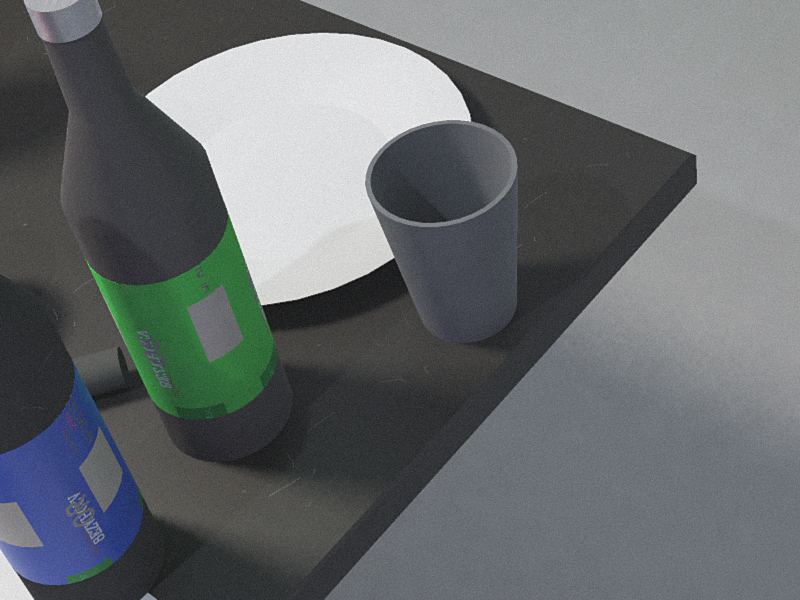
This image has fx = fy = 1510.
point [227, 181] range from camera ... 100.9 cm.
which nearer point [15, 393] vs the cup @ [458, 253] ... Point [15, 393].
far object point [599, 572] vs the bottle @ [162, 248] ... Point [599, 572].
point [419, 122] camera depth ... 100.5 cm.
point [5, 384] depth estimate ... 66.4 cm.
depth of point [436, 78] ... 101.7 cm.
